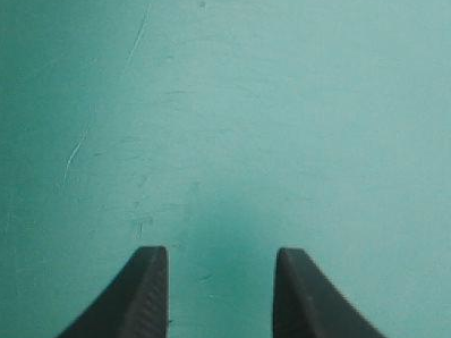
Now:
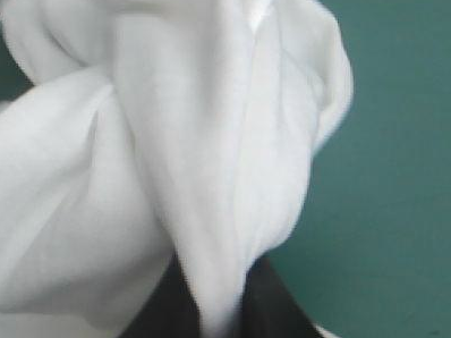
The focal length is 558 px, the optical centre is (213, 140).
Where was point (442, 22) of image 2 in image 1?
out of view
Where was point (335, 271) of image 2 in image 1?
[1, 141]
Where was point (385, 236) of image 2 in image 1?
[31, 97]
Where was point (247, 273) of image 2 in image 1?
on the gripper
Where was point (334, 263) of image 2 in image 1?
out of view
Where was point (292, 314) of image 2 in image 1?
on the gripper
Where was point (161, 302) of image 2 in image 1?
on the gripper
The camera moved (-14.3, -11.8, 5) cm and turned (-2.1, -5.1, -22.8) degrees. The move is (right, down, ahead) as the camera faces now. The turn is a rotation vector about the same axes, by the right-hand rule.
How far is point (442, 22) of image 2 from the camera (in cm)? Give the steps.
In image 1: out of view, so can't triangulate
Depth by eye ~ 28.7 cm
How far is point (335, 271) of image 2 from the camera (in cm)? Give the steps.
In image 1: (1, 141)
Lens distortion: small
With the camera's turn undone = (1, 141) rotated by (2.1, 5.1, 22.8) degrees = (74, 51)
Parallax in x = 74 - 335 = -261 px
Pixels from centre = 74 - 213 = -139 px
Depth = (focal length * move right - pixels from centre * move ahead) / parallax = (558 * (-14.3) - (-139) * 5) / (-261) = (-7979.4 - (-695)) / (-261) = -7284.4 / (-261) = 27.9 cm
